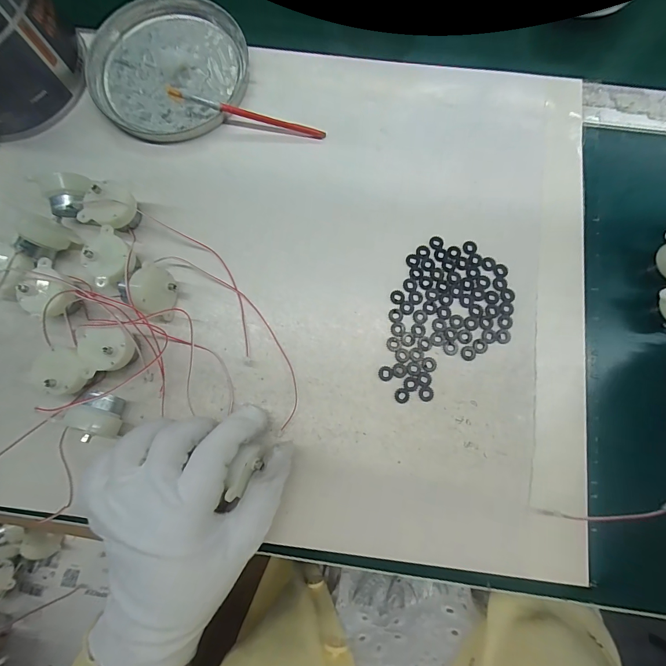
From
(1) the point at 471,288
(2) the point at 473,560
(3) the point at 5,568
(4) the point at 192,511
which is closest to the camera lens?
(4) the point at 192,511

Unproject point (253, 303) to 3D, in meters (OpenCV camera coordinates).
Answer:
(-0.059, -0.023, 0.264)

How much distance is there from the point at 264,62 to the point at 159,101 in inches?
3.72

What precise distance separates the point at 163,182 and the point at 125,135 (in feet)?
0.214

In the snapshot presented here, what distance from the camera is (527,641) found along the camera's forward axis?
0.197 meters

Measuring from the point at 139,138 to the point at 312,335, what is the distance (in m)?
0.221

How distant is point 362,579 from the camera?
266mm

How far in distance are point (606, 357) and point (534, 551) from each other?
142mm

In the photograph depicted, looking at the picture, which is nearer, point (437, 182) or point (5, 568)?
point (437, 182)

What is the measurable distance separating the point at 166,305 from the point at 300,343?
0.099 metres

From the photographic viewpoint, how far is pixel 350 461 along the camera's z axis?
0.245 m

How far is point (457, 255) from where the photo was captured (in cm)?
26.8

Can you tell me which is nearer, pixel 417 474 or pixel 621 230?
pixel 417 474

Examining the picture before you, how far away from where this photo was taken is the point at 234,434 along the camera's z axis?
215 mm

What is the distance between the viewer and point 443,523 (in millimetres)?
236

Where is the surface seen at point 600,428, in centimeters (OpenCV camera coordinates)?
(18.6, 6.6, 24.9)

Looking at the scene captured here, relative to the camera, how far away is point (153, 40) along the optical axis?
0.301 metres

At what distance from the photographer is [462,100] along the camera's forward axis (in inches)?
11.29

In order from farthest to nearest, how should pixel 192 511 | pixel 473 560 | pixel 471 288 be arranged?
pixel 471 288 → pixel 473 560 → pixel 192 511

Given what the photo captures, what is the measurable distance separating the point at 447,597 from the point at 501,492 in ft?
0.242

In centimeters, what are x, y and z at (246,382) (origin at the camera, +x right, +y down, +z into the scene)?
(-6.2, 3.5, 25.4)

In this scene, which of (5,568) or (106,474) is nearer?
(106,474)

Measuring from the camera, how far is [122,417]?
0.811ft
